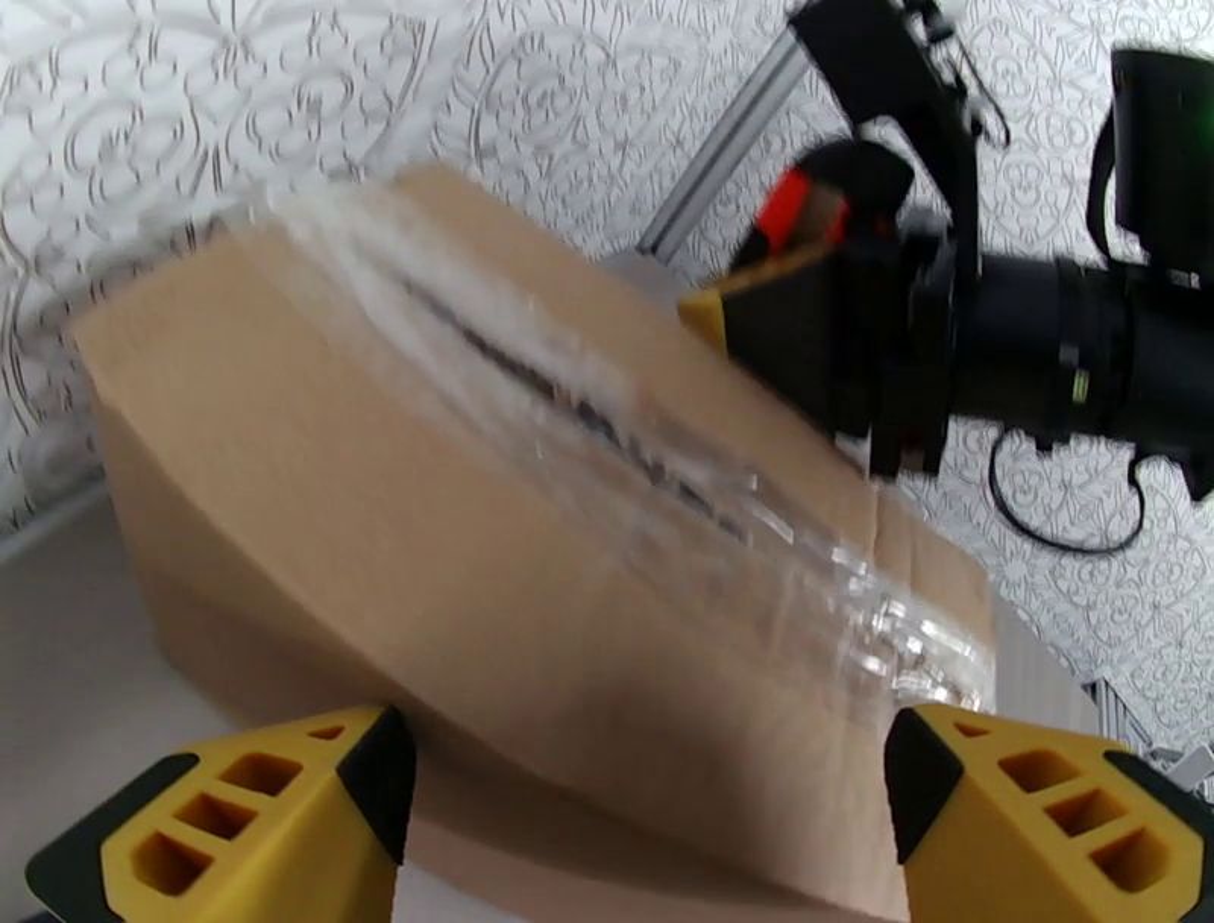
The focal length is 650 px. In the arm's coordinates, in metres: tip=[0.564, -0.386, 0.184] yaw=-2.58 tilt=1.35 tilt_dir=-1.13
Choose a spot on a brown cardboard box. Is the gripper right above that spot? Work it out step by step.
Brown cardboard box: at (343, 539)
Going straight down, the gripper lands at: (640, 764)
Error right in the picture ≈ -0.054 m
Error up in the picture ≈ 0.022 m
Picture right, in the arm's axes = (cos(yaw), sin(yaw)) = (cos(-2.58), sin(-2.58)) = (-0.846, -0.533)
Picture up, in the arm's axes = (-sin(yaw), cos(yaw)) = (0.533, -0.846)
Move = error right * picture right + error up * picture up = -0.054 * (-0.846, -0.533) + 0.022 * (0.533, -0.846) = (0.057, 0.010) m
Target = tip + move = (0.564, -0.386) + (0.057, 0.010) = (0.621, -0.376) m
Length of the move = sqrt(0.057^2 + 0.010^2) = 0.058 m
Lined up (within 0.02 m)? 0.058 >= 0.02, so no
